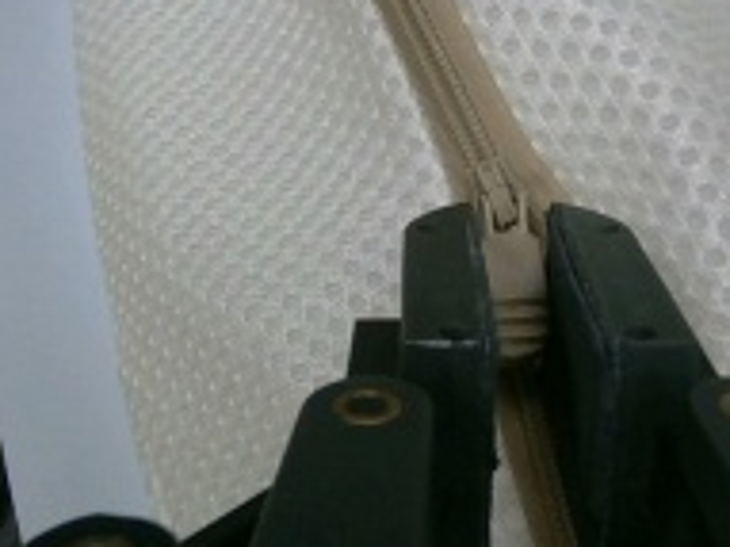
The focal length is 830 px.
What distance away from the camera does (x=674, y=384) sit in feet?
0.241

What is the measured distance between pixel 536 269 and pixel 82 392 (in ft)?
0.365

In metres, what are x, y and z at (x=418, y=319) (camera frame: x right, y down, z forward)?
(0.005, 0.004, 0.078)

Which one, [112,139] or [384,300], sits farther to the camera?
[112,139]

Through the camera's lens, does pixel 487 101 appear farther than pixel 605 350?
Yes

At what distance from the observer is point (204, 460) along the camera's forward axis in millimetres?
120

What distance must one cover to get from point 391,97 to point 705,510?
0.073m

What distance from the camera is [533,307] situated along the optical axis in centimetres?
9.3

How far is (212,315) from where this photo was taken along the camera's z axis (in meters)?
0.126

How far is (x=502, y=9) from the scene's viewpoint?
0.111 m

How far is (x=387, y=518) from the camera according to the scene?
0.059m

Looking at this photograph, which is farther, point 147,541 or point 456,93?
point 456,93

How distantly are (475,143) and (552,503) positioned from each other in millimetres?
44

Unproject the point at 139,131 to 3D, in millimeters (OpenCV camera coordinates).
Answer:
(-40, -25, 150)

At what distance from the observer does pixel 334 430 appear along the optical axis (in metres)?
0.068

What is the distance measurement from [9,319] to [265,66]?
81mm

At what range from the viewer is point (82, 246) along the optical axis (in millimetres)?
181

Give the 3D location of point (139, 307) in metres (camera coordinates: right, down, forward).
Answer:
(-0.036, 0.005, 0.137)

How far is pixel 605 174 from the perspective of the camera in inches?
3.99

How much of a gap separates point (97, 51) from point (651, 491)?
136 millimetres

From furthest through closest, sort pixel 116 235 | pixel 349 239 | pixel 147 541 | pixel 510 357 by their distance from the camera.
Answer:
pixel 116 235
pixel 349 239
pixel 510 357
pixel 147 541

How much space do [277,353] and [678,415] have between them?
6.0 cm

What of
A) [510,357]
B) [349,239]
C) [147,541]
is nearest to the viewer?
[147,541]
